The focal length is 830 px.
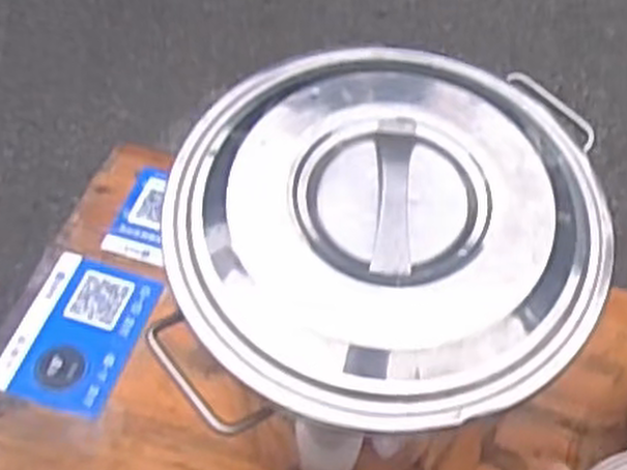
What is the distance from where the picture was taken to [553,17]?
2221 millimetres

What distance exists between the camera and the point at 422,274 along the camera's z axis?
55.2 centimetres

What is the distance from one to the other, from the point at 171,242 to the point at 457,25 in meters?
1.801

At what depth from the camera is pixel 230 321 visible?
0.536 metres

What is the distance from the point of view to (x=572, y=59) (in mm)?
2115

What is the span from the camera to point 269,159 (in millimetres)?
596

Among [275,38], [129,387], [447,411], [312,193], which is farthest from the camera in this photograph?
[275,38]

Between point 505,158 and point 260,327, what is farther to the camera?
point 505,158

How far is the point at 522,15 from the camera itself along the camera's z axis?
2230mm

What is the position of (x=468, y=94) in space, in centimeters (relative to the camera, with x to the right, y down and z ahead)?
(12.1, -10.9, 63.6)

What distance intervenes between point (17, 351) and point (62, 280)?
0.088 meters

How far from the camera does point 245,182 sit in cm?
58.8

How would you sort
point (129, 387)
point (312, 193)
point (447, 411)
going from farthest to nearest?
1. point (129, 387)
2. point (312, 193)
3. point (447, 411)

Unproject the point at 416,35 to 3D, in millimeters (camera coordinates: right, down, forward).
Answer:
(276, -537, 2200)

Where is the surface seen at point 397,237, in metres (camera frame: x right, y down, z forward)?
(0.057, 0.002, 0.563)

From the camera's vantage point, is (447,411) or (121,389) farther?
(121,389)

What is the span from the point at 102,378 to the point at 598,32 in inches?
69.86

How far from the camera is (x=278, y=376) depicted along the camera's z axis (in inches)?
20.45

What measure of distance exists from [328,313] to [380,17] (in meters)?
1.819

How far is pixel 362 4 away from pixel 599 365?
156.9 centimetres

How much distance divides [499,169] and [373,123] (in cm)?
9.9

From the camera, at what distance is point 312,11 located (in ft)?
7.291

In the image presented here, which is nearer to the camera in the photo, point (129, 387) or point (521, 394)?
point (521, 394)
